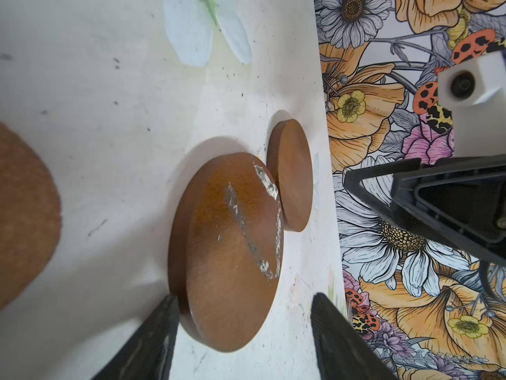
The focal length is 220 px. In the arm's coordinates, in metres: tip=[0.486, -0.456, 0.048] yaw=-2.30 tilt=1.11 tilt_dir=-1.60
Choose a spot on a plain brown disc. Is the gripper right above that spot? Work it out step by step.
Plain brown disc: at (3, 200)
Spot straight below the gripper: (211, 301)
Gap right in the image ~ -0.072 m
Gap up in the image ~ 0.040 m
Image right, in the arm's axes = (cos(yaw), sin(yaw)) = (cos(-2.30), sin(-2.30)) = (-0.666, -0.746)
Image up, in the arm's axes = (-sin(yaw), cos(yaw)) = (0.746, -0.666)
Move = gap right * image right + gap up * image up = -0.072 * (-0.666, -0.746) + 0.040 * (0.746, -0.666) = (0.078, 0.027) m
Target = tip + move = (0.486, -0.456) + (0.078, 0.027) = (0.564, -0.429) m
Distance to move = sqrt(0.078**2 + 0.027**2) = 0.083 m
Lined up (within 0.02 m)? 0.083 >= 0.02, so no
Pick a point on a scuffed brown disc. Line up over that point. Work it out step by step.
Scuffed brown disc: at (227, 235)
Spot straight below the gripper: (211, 301)
Gap right in the image ~ 0.011 m
Gap up in the image ~ 0.028 m
Image right, in the arm's axes = (cos(yaw), sin(yaw)) = (cos(-2.30), sin(-2.30)) = (-0.666, -0.746)
Image up, in the arm's axes = (-sin(yaw), cos(yaw)) = (0.746, -0.666)
Move = gap right * image right + gap up * image up = 0.011 * (-0.666, -0.746) + 0.028 * (0.746, -0.666) = (0.014, -0.027) m
Target = tip + move = (0.486, -0.456) + (0.014, -0.027) = (0.500, -0.483) m
Distance to move = sqrt(0.014**2 + (-0.027)**2) = 0.030 m
Lined up already (within 0.02 m)? 0.030 >= 0.02, so no
